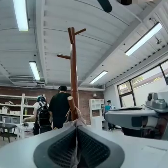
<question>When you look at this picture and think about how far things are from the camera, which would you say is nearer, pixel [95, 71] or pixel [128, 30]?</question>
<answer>pixel [128, 30]</answer>
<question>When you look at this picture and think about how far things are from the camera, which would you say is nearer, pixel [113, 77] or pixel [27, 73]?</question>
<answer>pixel [27, 73]</answer>
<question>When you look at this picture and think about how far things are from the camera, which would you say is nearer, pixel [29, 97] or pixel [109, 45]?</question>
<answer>pixel [109, 45]</answer>
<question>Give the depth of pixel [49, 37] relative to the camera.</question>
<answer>1.58 m</answer>
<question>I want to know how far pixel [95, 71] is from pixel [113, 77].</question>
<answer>1.54 m</answer>
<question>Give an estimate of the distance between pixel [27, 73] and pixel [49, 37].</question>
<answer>2.14 m</answer>
